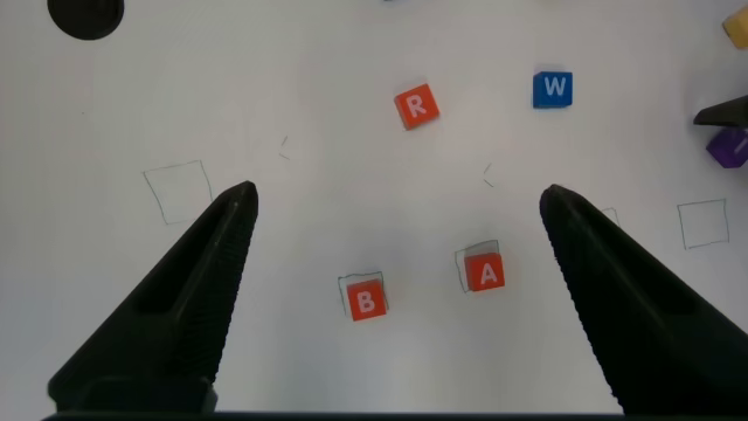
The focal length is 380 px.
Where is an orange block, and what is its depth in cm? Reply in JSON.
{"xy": [367, 302], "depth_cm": 32.7}
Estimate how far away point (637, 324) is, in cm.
7.6
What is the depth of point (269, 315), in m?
0.334
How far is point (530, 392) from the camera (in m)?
0.359
